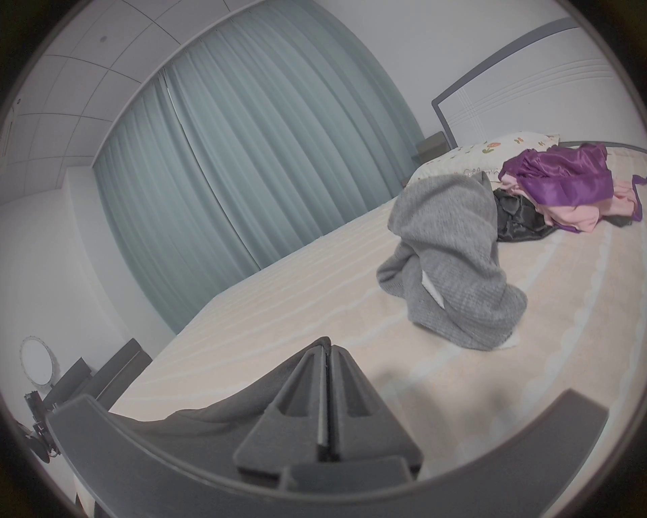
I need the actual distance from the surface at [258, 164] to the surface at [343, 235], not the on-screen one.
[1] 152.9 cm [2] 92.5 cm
2

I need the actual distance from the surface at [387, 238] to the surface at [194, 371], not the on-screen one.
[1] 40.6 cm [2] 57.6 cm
2

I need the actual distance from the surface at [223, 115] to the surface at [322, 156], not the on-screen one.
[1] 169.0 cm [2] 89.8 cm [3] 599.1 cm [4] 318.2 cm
2

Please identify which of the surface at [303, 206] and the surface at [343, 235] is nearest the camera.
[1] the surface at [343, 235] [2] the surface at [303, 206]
1

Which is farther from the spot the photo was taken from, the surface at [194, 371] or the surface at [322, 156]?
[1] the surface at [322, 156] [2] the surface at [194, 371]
1

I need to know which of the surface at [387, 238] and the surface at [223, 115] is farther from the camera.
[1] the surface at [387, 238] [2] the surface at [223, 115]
2

